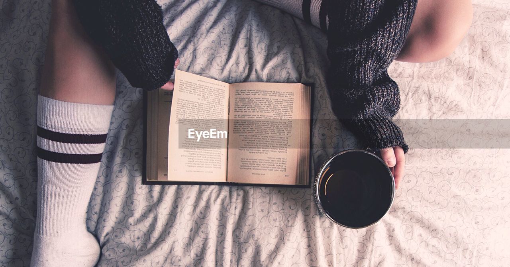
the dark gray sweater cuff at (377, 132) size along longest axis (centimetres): 10.3
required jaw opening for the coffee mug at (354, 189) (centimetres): 10.7
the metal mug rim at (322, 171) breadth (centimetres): 10.6
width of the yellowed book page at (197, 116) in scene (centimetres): 8.3
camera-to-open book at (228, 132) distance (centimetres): 52.9
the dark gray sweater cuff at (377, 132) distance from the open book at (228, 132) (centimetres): 21.1
